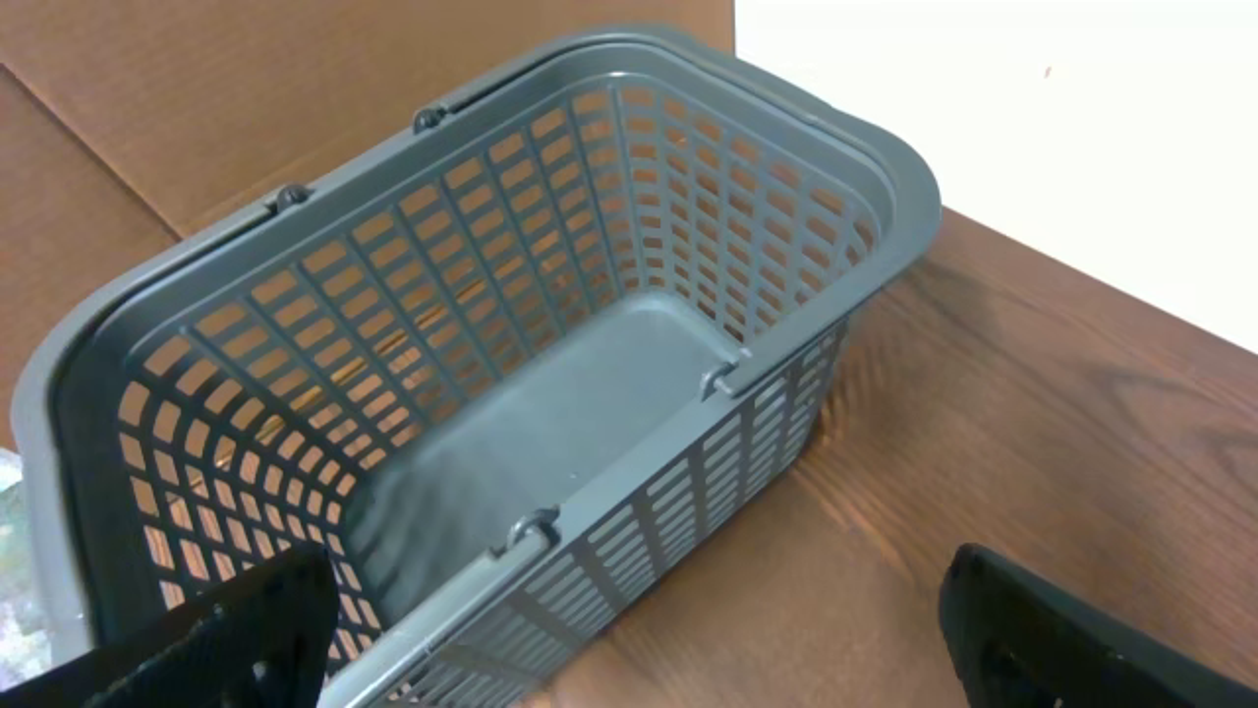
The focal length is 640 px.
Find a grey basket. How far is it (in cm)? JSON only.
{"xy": [468, 370], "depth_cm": 54.8}
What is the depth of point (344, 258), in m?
0.408
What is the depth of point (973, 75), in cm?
56.8
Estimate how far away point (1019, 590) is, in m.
0.079
